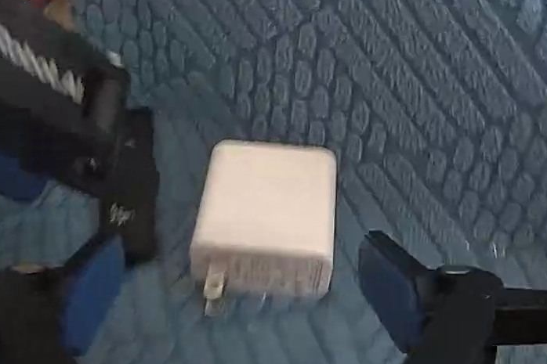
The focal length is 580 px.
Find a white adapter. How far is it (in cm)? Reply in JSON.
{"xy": [263, 236], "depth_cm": 12.3}
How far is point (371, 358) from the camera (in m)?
0.171
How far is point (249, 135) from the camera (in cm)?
22.7
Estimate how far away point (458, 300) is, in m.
0.081
